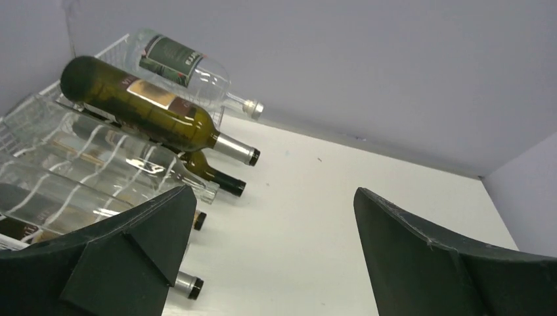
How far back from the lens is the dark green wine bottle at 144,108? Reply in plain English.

From where the picture was taken, the dark green wine bottle at 144,108 is about 40.3 cm away.

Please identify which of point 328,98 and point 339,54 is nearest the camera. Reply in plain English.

The nearer to the camera, of point 328,98 and point 339,54, is point 339,54.

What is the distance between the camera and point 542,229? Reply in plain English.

From the viewpoint of this photo, point 542,229 is 75.4 cm away.

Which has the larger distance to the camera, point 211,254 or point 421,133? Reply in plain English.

Of point 211,254 and point 421,133, the camera is farther from point 421,133.

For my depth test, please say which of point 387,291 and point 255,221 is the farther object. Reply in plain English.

Ranking point 387,291 and point 255,221 by depth, the farther comes out as point 255,221.

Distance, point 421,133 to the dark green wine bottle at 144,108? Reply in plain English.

The 3D distance between point 421,133 and the dark green wine bottle at 144,108 comes to 69.2 cm.

